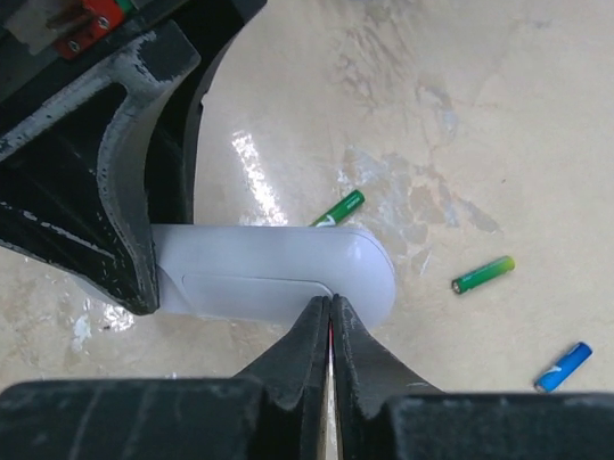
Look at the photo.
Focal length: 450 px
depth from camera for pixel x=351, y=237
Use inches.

5.6 inches

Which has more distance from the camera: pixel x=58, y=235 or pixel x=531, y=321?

Pixel x=531, y=321

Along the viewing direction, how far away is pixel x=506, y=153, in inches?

12.5 inches

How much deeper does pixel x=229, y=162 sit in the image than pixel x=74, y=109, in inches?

7.9 inches

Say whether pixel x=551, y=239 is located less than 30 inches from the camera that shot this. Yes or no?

Yes

